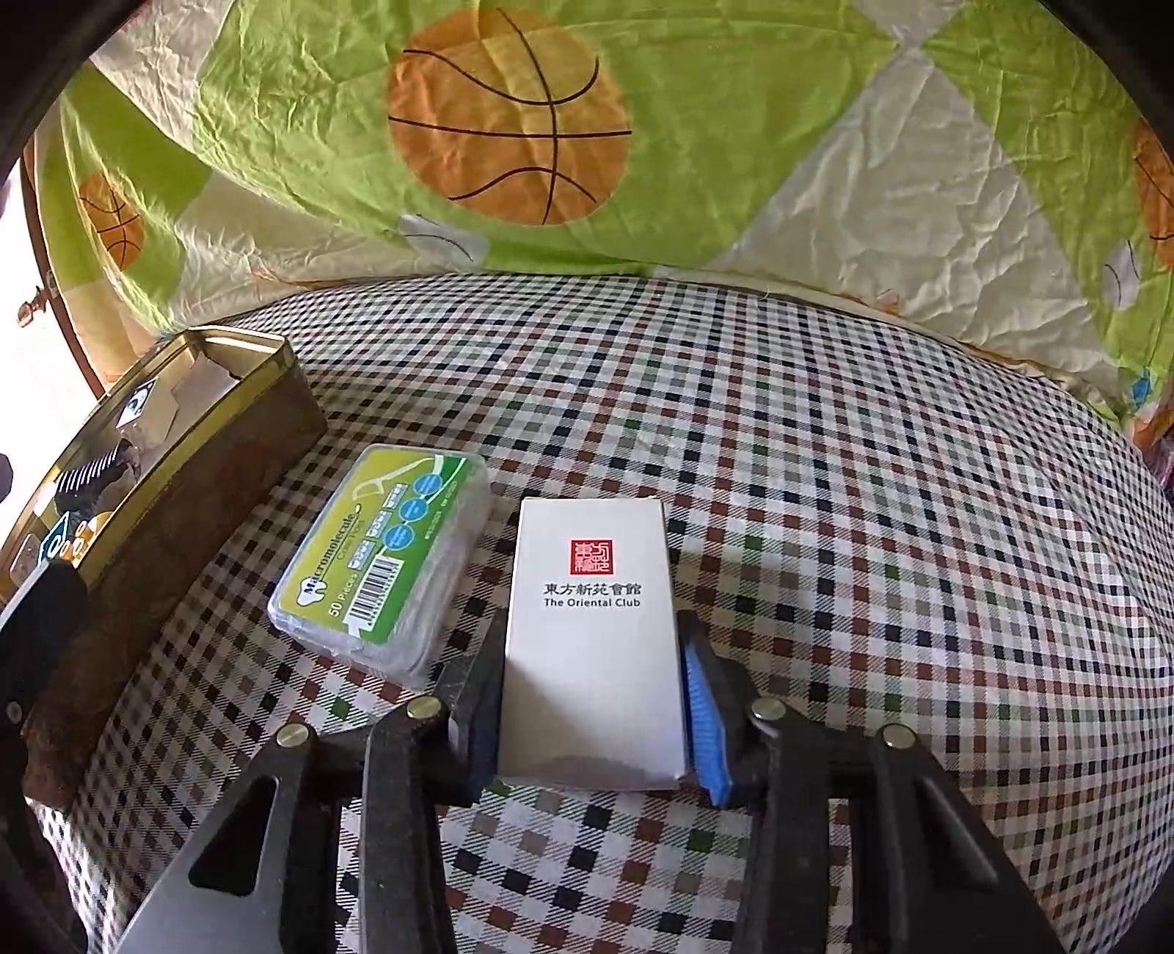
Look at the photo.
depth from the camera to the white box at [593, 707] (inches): 4
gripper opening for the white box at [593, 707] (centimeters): 4
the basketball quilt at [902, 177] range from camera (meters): 0.17
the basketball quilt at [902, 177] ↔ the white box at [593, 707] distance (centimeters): 31
